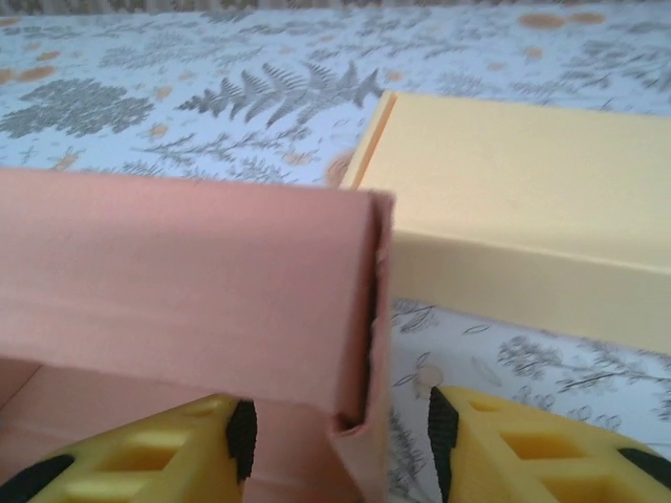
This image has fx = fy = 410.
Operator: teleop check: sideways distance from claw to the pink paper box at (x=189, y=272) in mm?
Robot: Left by 26 mm.
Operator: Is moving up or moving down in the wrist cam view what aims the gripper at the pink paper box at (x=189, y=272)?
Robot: Up.
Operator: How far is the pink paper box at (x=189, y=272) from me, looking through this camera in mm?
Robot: 67 mm.
